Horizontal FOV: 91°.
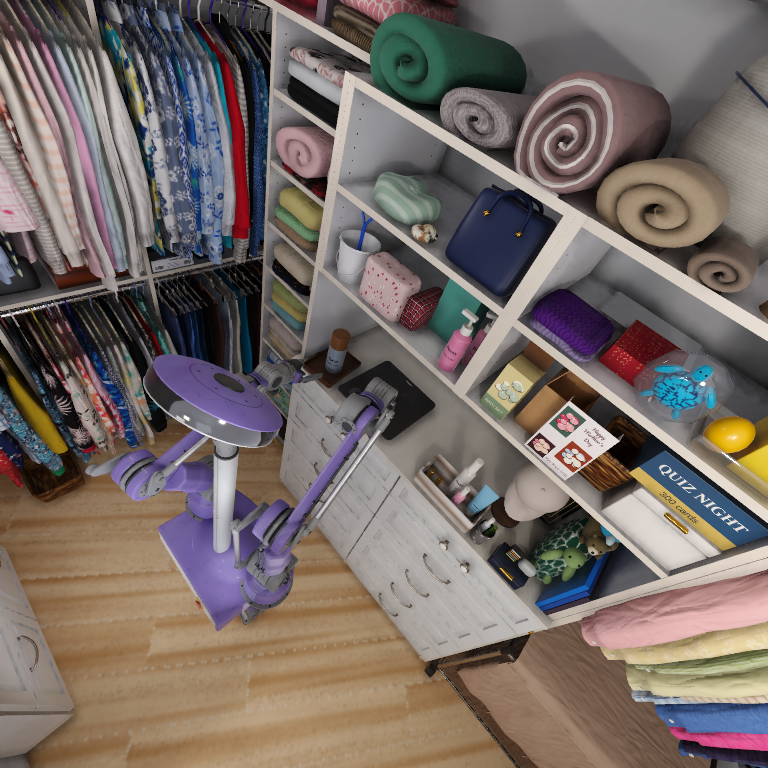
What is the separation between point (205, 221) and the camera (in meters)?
1.522

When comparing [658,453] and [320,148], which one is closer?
[658,453]

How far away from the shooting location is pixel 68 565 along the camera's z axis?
1834mm

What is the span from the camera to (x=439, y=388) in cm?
165.0

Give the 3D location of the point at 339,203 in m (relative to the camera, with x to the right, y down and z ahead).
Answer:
(-0.127, -0.517, 1.072)

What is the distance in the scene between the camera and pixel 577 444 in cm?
85.2

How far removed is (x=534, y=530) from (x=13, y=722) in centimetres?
177.1

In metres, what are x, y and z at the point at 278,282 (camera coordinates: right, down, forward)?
(-0.498, -0.479, 1.768)

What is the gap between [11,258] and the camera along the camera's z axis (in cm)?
122.2

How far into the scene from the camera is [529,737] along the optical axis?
153.8cm

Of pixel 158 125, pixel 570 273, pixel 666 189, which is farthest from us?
pixel 158 125

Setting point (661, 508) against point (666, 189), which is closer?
point (666, 189)

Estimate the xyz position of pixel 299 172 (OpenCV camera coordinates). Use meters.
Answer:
(-0.297, -0.745, 1.318)

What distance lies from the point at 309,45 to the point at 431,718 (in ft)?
9.356

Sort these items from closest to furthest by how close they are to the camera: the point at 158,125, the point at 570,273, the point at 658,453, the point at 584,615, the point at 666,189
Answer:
the point at 666,189 < the point at 658,453 < the point at 570,273 < the point at 584,615 < the point at 158,125

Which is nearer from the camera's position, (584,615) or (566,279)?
(566,279)

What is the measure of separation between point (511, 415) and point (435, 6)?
3.452 ft

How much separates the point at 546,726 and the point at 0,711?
179.2cm

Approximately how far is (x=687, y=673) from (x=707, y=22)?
54.38 inches

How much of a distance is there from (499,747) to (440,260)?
2319 mm

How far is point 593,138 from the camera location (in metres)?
0.607

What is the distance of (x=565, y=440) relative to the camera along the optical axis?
2.850 feet

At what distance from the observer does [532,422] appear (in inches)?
37.88
